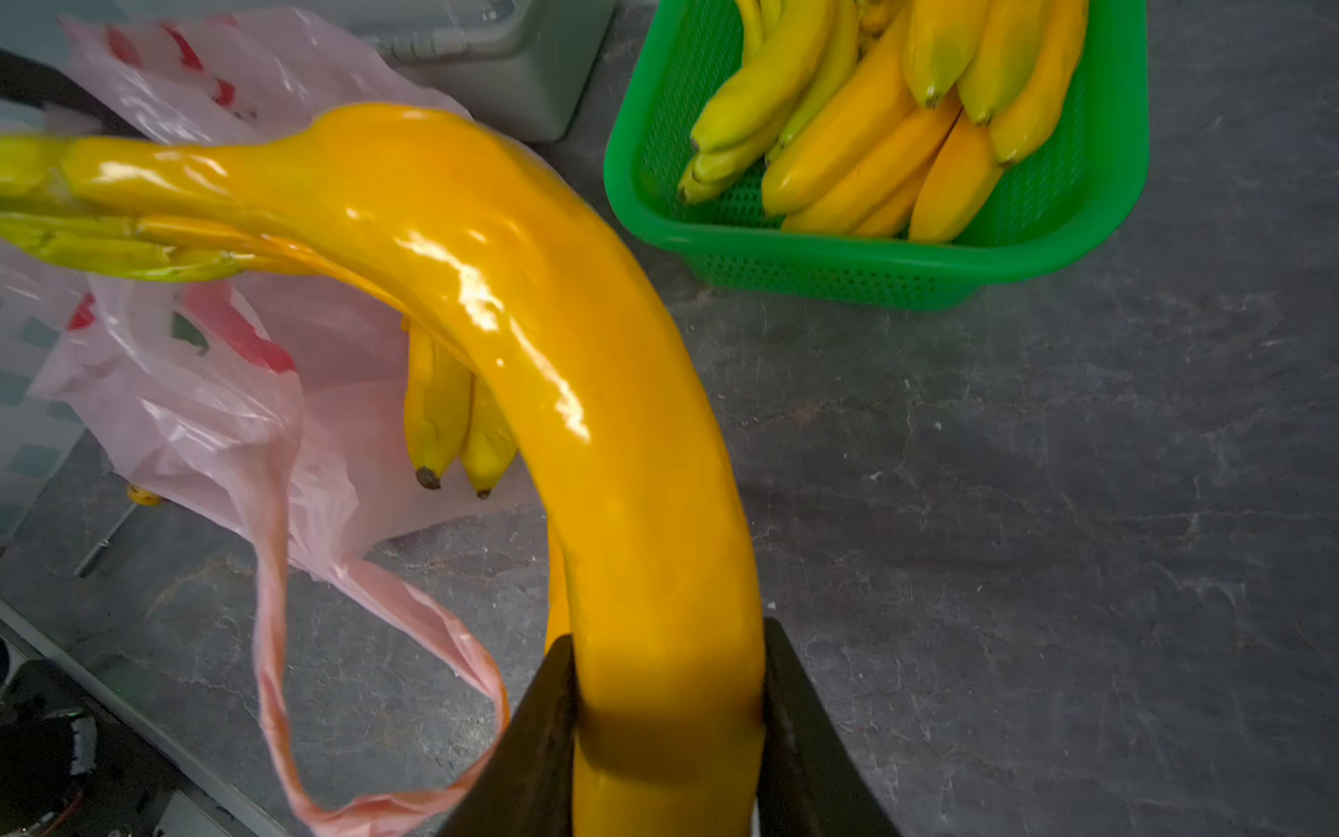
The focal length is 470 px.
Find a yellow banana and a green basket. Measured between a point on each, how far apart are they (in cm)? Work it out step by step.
Yellow banana: pixel (936, 62), depth ≈ 23.0 cm
Green basket: pixel (1067, 196), depth ≈ 23.5 cm
Offset in the image plane ≈ 9.1 cm
Depth offset = 23.5 - 23.0 = 0.5 cm
Distance = √(offset in the image plane² + depth offset²) = √(9.1² + 0.5²) = 9.1 cm
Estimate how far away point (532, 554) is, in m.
0.319
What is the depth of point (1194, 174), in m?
0.302
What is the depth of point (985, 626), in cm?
24.8
